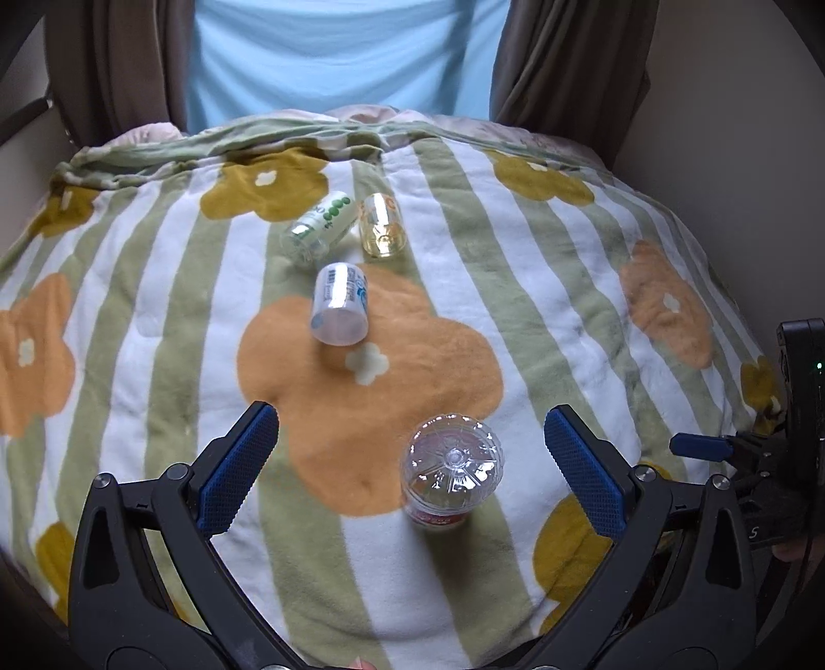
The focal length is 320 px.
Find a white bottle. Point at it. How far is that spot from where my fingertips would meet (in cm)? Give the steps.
Where the fingertips would meet: at (413, 398), depth ~ 13.1 cm
White bottle: at (339, 322), depth ~ 31.1 cm
Forward = object depth - fingertip depth = 31.1 - 13.1 = 18.0 cm
Right of the fingertips ~ -7.4 cm
Down from the fingertips ~ -2.9 cm
Distance = sqrt(forward**2 + right**2 + down**2) = sqrt(18.0**2 + (-7.4)**2 + (-2.9)**2) = 19.7 cm
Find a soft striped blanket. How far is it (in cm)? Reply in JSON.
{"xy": [153, 303], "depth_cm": 32.1}
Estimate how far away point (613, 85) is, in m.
0.78
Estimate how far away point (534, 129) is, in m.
0.95
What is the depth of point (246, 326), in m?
0.33
